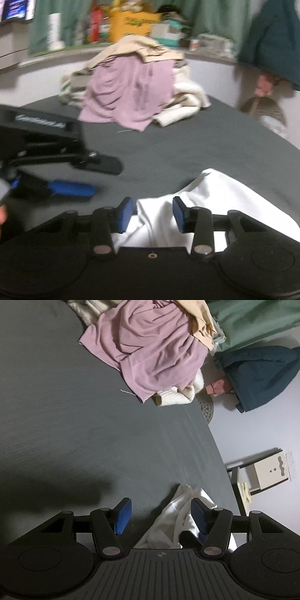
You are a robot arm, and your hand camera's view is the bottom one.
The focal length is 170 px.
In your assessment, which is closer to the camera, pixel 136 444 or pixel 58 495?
pixel 58 495

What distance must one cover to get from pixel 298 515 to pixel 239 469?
1.082 meters

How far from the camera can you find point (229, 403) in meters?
1.529

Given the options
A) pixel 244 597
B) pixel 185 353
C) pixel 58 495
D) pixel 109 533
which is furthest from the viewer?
pixel 185 353

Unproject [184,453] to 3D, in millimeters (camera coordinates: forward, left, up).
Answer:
(349, -70, -8)

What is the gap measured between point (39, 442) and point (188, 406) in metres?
0.438

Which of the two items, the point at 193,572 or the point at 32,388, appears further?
the point at 32,388

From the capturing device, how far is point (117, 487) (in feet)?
0.592

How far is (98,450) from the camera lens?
0.579ft

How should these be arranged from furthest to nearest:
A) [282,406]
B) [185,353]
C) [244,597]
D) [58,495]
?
[282,406], [185,353], [58,495], [244,597]

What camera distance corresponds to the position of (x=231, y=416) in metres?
1.565

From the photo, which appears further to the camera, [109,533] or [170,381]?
[170,381]

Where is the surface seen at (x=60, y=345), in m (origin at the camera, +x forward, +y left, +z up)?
(0.166, 0.114, 0.132)

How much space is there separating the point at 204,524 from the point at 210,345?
38.7 centimetres

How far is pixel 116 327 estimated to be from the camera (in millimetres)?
233

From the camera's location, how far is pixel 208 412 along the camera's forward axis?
1.629m

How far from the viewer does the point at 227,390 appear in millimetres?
1278

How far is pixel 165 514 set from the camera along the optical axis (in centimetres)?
21.3

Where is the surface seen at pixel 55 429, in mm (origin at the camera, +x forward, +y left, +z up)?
(139, 85, 19)

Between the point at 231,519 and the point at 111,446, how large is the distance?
0.487 feet

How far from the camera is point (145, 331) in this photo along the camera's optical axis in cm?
25.2

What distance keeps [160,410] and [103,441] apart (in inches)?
6.90

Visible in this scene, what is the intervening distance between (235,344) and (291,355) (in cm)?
49.6
